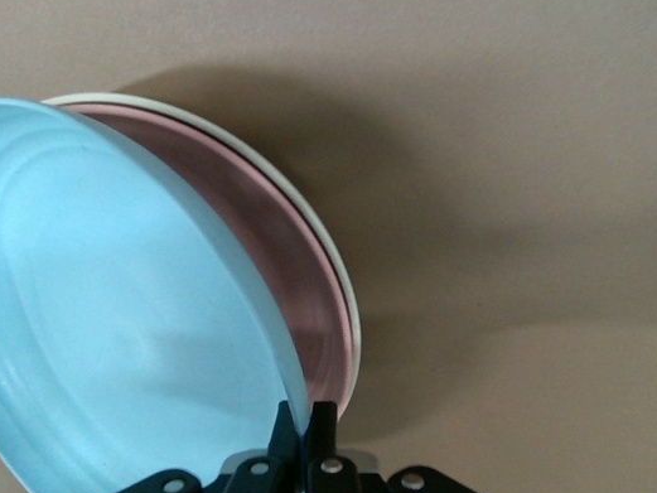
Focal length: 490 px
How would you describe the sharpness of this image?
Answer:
Slightly soft and grainy
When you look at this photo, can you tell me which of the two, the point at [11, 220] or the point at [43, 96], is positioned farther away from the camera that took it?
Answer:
The point at [43, 96]
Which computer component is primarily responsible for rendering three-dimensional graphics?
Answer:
The graphics processing unit
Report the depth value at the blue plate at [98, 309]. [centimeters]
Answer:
19.0 centimeters
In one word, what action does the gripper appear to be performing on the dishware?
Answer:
Grasping
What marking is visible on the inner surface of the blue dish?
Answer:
Faint curved ridges run along the inside of its rim.
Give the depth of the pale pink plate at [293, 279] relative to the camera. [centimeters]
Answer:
19.4 centimeters
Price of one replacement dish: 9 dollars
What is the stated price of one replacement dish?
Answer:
The stated price of one replacement dish is 9 dollars.
